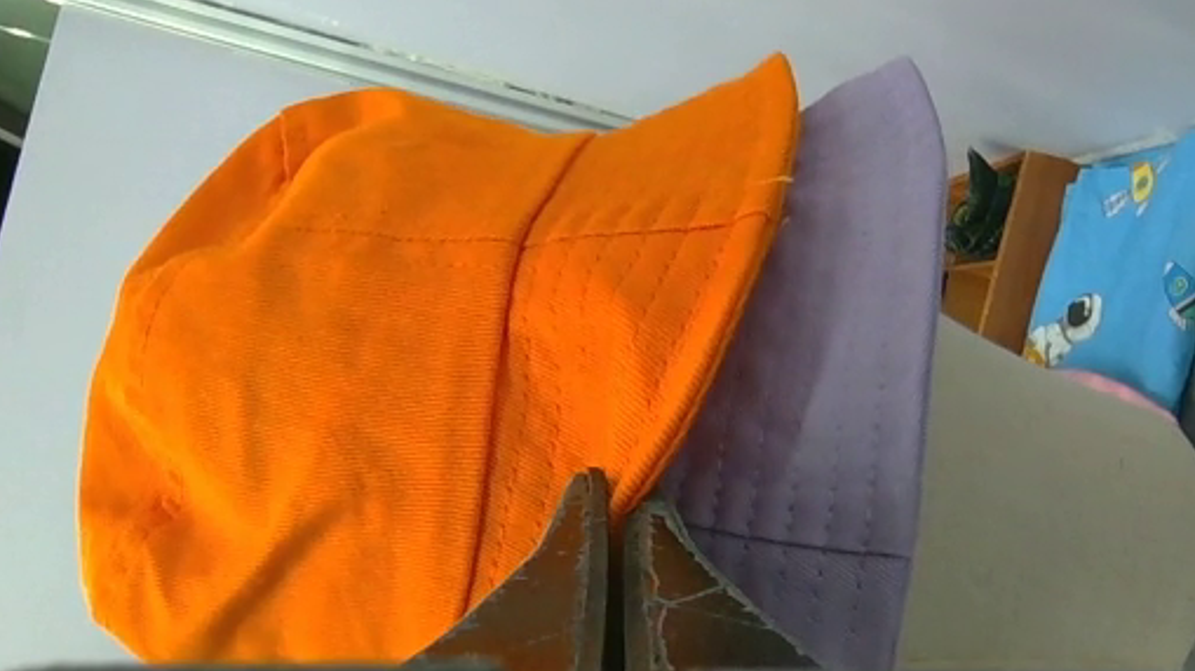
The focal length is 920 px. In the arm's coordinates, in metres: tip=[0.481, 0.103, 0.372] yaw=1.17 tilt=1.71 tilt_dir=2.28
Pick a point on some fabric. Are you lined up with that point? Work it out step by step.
Fabric: pixel (797, 475)
Spot straight below the gripper: (714, 524)
Gap right in the image ≈ 0.014 m
Gap up in the image ≈ -0.002 m
Image right, in the arm's axes = (cos(yaw), sin(yaw)) = (cos(1.17), sin(1.17)) = (0.390, 0.921)
Image up, in the arm's axes = (-sin(yaw), cos(yaw)) = (-0.921, 0.390)
Move = gap right × image right + gap up × image up = 0.014 × (0.390, 0.921) + (-0.002) × (-0.921, 0.390) = (0.007, 0.012) m
New position = tip + move = (0.481, 0.103) + (0.007, 0.012) = (0.488, 0.115) m
Distance to move = √(0.007² + 0.012²) = 0.014 m
Lined up (within 0.02 m)? 0.014 < 0.02, so yes
